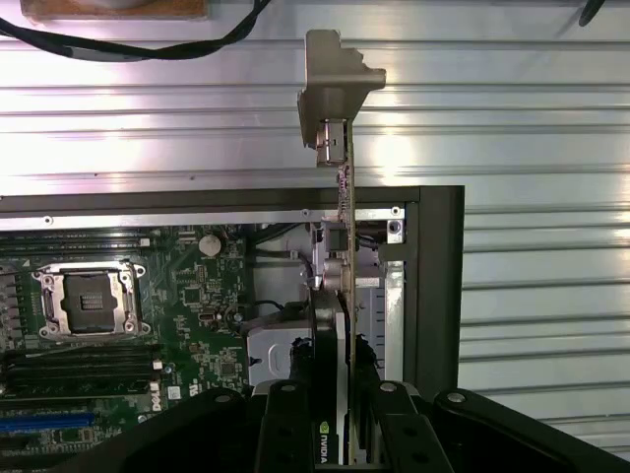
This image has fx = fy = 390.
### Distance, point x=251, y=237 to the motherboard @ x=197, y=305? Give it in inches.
2.9

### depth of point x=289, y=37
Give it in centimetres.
33.7

